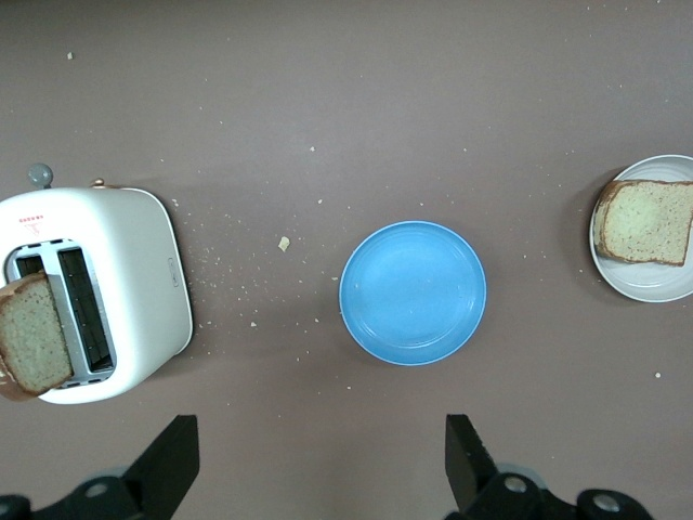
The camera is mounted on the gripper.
**Question:** what sideways move puts the gripper in line with the blue plate near 413,286?
A. right by 9.7 centimetres
B. left by 9.7 centimetres
**Answer:** A. right by 9.7 centimetres

**Question:** What's the horizontal offset of the toaster near 102,241 from the tool tip in this view?
A. left by 23.4 centimetres
B. right by 23.4 centimetres
**Answer:** A. left by 23.4 centimetres

**Question:** Compute the up-down displacement of the toaster near 102,241 from the gripper's pointing axis in the tool frame.
A. up by 6.3 centimetres
B. down by 6.3 centimetres
**Answer:** A. up by 6.3 centimetres

